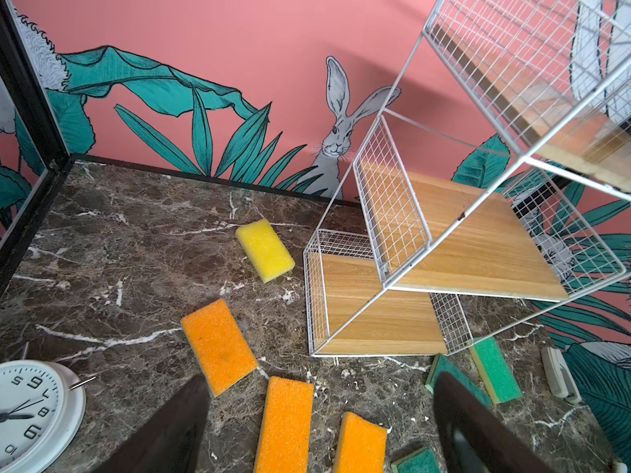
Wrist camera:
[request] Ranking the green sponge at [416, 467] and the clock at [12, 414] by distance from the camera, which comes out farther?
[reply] the green sponge
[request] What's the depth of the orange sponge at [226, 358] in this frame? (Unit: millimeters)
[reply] roughly 398 millimeters
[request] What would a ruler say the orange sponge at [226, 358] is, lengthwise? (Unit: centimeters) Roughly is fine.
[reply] roughly 12 centimeters
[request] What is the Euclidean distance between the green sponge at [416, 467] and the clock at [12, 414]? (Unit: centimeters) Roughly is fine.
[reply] roughly 51 centimeters
